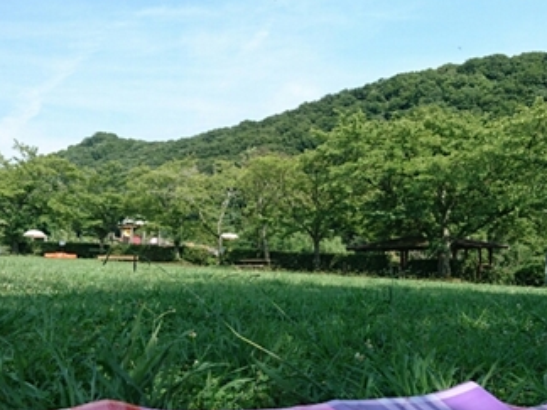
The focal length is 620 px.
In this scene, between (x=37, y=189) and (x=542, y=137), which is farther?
(x=37, y=189)

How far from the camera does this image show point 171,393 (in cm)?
161

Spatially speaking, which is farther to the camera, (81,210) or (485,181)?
(81,210)

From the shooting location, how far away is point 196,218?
28513 mm

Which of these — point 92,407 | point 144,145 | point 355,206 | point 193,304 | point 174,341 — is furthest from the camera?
point 144,145

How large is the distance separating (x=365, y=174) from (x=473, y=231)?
4.35 meters

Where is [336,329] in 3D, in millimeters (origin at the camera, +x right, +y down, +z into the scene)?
(272, 534, 2593)

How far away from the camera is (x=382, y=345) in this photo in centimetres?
241

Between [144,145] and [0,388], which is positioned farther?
[144,145]

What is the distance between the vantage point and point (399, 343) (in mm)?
2296

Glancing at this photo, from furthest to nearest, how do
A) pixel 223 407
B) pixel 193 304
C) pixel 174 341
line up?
pixel 193 304, pixel 174 341, pixel 223 407

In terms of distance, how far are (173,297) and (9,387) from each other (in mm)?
2158

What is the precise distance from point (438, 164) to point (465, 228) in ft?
9.60

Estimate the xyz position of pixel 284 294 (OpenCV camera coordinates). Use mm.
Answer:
(82, 647, 4403)

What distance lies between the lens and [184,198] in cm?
2783

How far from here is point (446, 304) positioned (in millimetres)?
4189

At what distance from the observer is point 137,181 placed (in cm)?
2971

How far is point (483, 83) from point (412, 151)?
12.4 m

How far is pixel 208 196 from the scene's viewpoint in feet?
90.8

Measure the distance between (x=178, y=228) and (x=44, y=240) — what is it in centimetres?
1013

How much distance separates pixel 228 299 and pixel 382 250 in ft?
67.6

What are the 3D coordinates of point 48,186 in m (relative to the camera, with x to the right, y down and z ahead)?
(-11.64, -0.92, 32.52)

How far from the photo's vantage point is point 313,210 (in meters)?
24.3
